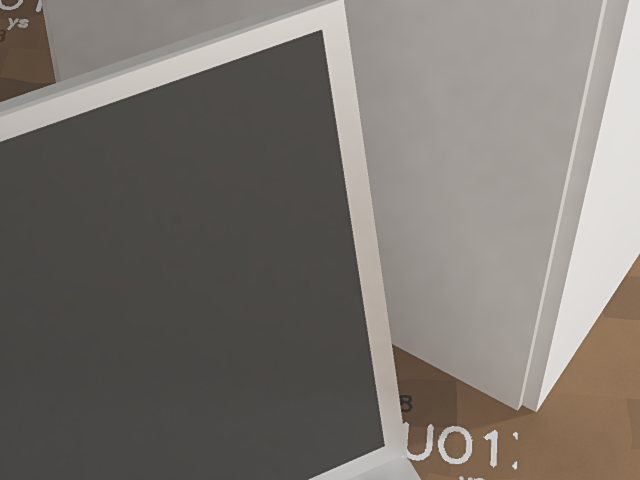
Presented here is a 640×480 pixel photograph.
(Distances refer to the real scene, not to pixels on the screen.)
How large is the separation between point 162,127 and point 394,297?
0.575 ft

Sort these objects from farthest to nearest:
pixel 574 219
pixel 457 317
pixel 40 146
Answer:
pixel 457 317
pixel 574 219
pixel 40 146

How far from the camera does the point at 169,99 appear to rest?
0.50 metres

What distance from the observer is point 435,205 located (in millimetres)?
589

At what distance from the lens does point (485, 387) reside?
65.8 centimetres

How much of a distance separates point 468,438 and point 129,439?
15.4 cm

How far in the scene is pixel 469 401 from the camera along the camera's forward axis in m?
0.66

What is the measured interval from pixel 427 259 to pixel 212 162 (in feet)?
0.42

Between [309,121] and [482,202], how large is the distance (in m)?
0.08

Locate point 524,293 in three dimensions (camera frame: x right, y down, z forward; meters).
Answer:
(0.077, 0.020, 0.596)

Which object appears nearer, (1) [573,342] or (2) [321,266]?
(2) [321,266]

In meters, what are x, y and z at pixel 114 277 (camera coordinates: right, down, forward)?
(-0.068, 0.012, 0.526)

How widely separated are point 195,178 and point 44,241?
2.10 inches

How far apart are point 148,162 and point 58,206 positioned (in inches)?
1.26

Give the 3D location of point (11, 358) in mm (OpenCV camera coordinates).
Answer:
(-102, 39, 524)

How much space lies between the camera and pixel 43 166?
0.49 meters

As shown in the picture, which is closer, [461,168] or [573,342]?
[461,168]

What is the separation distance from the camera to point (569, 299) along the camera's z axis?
606 mm

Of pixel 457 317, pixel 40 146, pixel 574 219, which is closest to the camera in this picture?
pixel 40 146

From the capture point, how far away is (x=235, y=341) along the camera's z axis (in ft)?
1.84

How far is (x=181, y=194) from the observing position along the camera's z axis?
0.52 m

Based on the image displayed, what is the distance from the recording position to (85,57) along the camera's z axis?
0.66 meters

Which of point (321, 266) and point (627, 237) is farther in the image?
point (627, 237)
